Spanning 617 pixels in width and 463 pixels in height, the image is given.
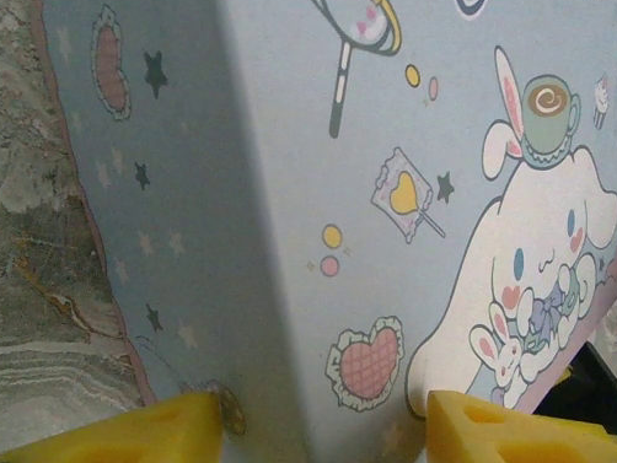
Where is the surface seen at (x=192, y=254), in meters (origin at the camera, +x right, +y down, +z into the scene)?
(-0.019, 0.004, 0.078)

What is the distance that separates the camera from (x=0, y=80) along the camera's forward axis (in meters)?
0.099

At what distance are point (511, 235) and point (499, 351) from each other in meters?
0.027

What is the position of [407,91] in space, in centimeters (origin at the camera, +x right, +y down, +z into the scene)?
(1.5, -2.2, 7.5)

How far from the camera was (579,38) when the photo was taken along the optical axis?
0.121m

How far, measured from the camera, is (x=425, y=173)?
81 millimetres

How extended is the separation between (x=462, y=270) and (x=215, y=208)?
0.168 feet

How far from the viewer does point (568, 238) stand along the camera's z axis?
0.434ft

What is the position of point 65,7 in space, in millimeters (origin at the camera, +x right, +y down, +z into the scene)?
(-44, -41, 87)

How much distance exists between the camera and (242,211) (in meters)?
0.063

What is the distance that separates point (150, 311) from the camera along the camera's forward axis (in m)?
0.100

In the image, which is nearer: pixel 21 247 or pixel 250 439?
pixel 250 439

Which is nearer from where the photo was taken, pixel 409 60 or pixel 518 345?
pixel 409 60

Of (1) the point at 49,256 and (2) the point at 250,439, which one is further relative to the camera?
(1) the point at 49,256

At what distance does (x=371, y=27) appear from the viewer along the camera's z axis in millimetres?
69

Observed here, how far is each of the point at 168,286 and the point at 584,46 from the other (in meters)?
0.118

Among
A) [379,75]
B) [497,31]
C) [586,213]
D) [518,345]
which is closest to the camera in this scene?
[379,75]

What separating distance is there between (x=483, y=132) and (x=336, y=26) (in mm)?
43

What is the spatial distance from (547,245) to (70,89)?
0.116 m

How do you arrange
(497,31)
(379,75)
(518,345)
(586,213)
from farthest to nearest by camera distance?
(586,213), (518,345), (497,31), (379,75)

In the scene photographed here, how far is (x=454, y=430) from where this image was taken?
74 millimetres

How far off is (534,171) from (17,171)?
115 millimetres

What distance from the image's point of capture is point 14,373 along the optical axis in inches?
4.18
